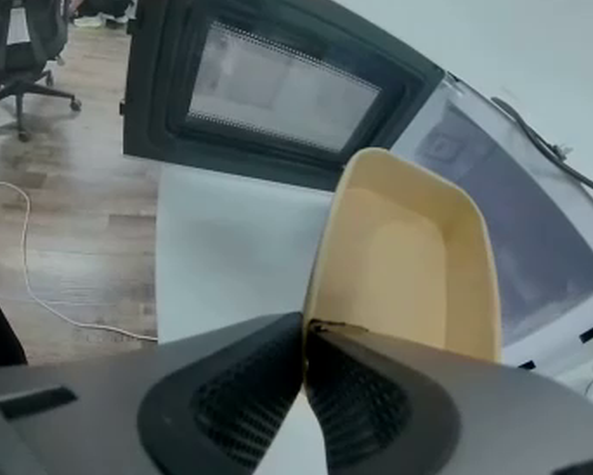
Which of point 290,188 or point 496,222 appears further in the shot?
point 496,222

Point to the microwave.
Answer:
[557,247]

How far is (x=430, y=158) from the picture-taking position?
1.494ft

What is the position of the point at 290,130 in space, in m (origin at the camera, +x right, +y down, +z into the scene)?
(-0.009, -0.141, 0.326)

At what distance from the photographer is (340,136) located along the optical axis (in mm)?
349

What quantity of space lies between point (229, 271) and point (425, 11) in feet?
3.124

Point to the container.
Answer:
(417, 259)

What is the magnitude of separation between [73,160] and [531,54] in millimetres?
1823

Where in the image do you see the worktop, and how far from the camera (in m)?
(228,247), 0.301 m

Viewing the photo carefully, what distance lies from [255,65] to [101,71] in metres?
2.137

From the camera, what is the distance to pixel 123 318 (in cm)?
86.3

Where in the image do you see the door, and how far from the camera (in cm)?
(269, 92), 27.2 cm

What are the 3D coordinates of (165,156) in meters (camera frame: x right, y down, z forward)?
(-0.164, -0.096, 0.295)

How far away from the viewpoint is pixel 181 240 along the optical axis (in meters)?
0.278

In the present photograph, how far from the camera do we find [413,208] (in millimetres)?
189

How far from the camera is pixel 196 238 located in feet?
0.944

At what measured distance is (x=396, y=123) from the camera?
334 mm

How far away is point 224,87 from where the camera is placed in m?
0.253

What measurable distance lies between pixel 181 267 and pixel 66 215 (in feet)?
3.646

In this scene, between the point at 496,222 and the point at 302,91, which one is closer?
the point at 302,91

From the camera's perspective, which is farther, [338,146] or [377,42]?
[338,146]
